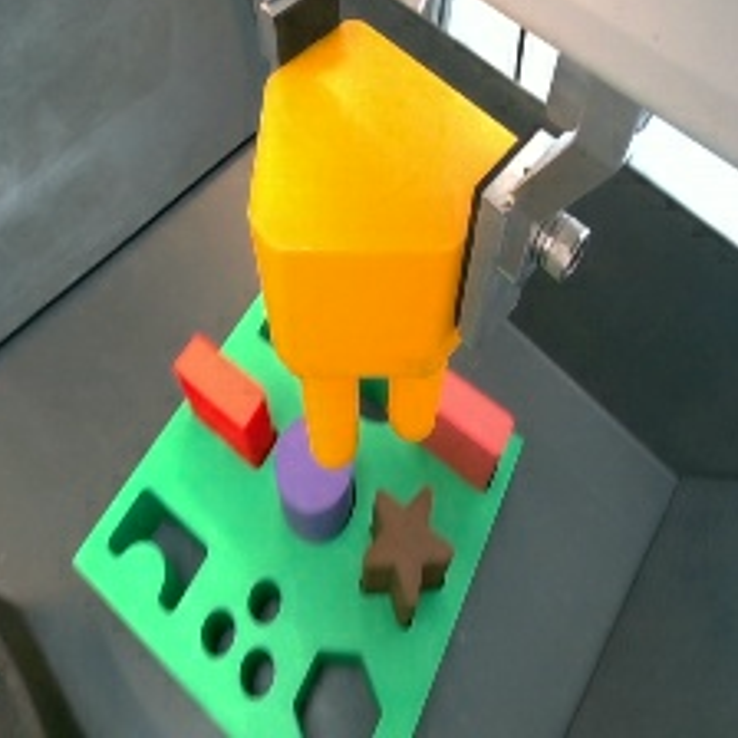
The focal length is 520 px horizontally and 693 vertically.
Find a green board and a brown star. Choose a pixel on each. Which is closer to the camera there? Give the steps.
Green board: at (189, 482), depth ≈ 36.4 cm
Brown star: at (406, 558), depth ≈ 29.8 cm
Comparison: 29.8 < 36.4
Closer: brown star
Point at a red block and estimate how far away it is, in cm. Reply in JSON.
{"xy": [469, 436], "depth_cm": 33.3}
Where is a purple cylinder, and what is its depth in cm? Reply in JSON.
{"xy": [317, 502], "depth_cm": 31.1}
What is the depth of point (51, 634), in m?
0.365
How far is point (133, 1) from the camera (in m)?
0.510
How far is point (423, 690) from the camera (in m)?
0.314
